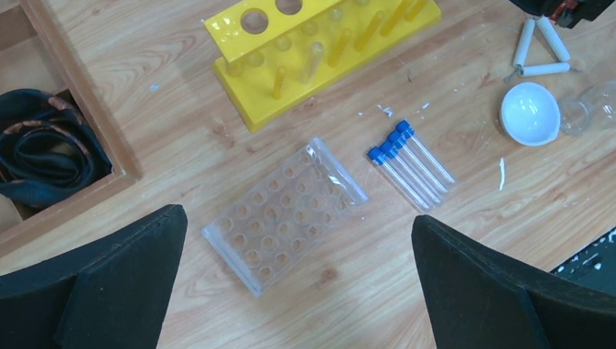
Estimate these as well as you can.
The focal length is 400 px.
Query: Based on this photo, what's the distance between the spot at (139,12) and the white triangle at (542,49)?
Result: 428 mm
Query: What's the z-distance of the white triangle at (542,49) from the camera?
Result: 435 mm
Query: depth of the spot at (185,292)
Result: 362 mm
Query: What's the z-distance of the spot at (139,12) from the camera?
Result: 381 mm
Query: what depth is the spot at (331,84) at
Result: 400 mm
